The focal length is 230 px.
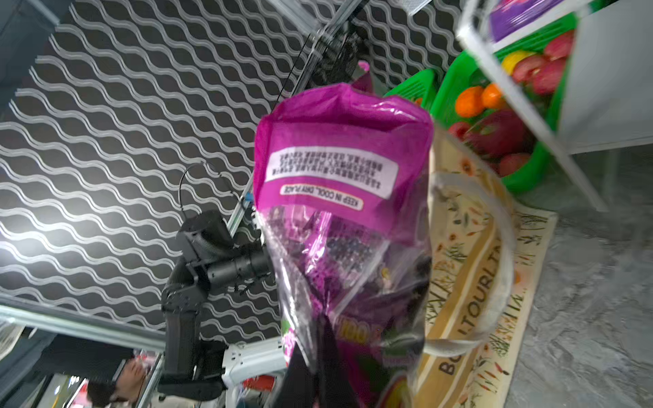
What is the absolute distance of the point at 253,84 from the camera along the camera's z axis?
71.1cm

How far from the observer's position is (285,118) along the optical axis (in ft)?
0.326

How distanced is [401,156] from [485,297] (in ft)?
1.084

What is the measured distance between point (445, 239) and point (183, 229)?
373mm

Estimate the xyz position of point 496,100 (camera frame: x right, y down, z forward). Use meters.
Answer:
(0.400, -0.201, 0.500)

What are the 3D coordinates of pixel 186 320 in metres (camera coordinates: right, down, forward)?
(-0.223, 0.201, 0.398)

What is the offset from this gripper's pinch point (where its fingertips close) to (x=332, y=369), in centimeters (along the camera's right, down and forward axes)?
(0.6, -0.4, -2.9)

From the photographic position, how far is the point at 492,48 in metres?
0.202

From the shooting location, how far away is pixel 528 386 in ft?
1.056

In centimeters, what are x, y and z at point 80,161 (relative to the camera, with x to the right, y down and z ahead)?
(-57.7, -8.3, 56.3)

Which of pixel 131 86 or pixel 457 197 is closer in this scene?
pixel 457 197

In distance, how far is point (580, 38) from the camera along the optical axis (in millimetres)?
300

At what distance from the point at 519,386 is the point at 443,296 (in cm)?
19.2

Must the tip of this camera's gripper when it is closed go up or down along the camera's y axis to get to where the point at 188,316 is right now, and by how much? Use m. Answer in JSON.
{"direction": "down", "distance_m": 0.142}

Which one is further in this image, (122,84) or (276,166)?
(122,84)

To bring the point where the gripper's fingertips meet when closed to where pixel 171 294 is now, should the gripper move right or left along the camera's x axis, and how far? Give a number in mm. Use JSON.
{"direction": "left", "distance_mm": 227}

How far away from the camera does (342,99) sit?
0.097 m

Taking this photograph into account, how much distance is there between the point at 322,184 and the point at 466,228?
278mm

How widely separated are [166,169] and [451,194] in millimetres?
685

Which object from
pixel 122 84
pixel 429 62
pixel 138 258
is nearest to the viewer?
pixel 122 84

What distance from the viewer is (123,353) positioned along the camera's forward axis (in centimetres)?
72.3

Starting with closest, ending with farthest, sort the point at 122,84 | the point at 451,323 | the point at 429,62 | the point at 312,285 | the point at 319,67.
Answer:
the point at 312,285, the point at 451,323, the point at 122,84, the point at 429,62, the point at 319,67

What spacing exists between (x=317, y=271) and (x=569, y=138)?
36.0 cm

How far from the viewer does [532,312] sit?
34.9cm

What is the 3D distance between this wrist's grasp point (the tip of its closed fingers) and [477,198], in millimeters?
266

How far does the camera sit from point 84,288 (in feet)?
1.939
